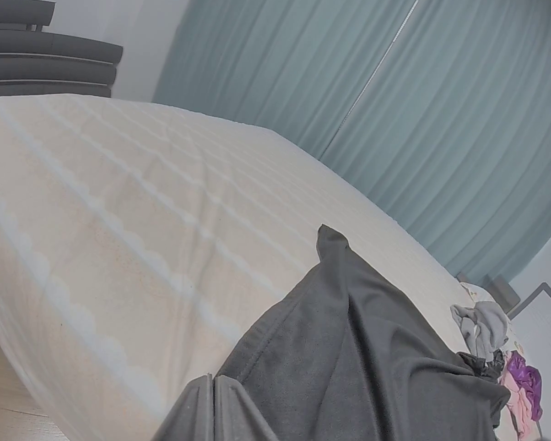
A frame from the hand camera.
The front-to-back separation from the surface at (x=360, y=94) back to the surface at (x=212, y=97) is thirty-two centimetres.
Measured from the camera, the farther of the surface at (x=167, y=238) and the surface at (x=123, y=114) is the surface at (x=123, y=114).
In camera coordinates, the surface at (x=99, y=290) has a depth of thirteen centimetres.
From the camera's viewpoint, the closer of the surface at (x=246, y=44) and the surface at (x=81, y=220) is the surface at (x=81, y=220).
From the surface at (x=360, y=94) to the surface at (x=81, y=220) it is one hundred seventy-six centimetres.
